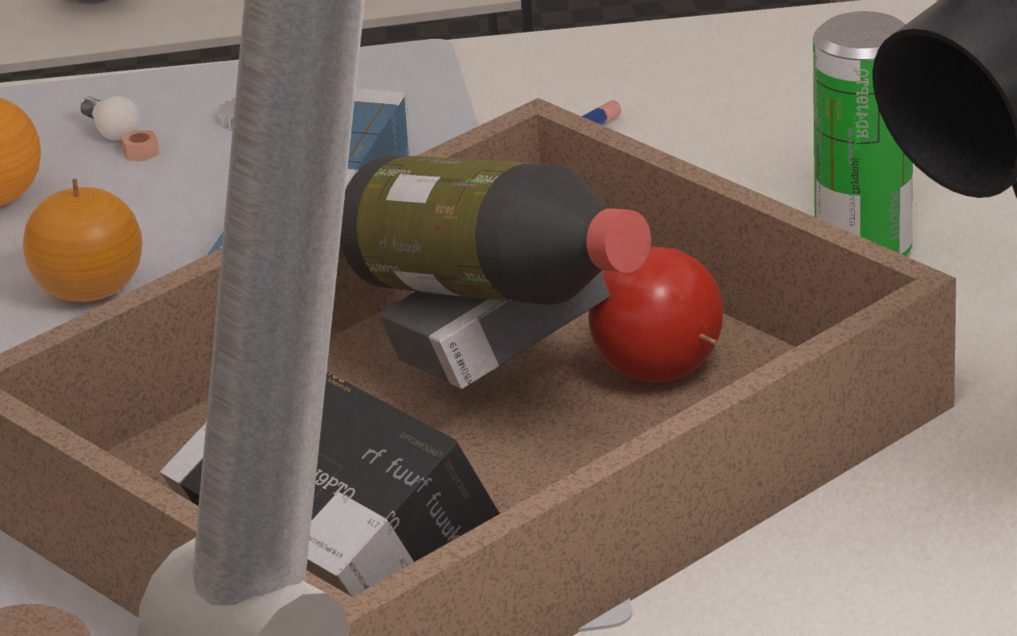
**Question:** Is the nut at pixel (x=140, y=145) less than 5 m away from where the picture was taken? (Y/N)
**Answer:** Y

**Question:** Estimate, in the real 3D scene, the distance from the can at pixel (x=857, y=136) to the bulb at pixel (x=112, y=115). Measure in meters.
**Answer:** 0.46 m

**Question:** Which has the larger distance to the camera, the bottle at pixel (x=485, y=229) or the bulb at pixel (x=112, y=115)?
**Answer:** the bulb

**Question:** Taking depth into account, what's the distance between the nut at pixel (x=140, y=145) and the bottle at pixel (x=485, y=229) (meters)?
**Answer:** 0.41 m

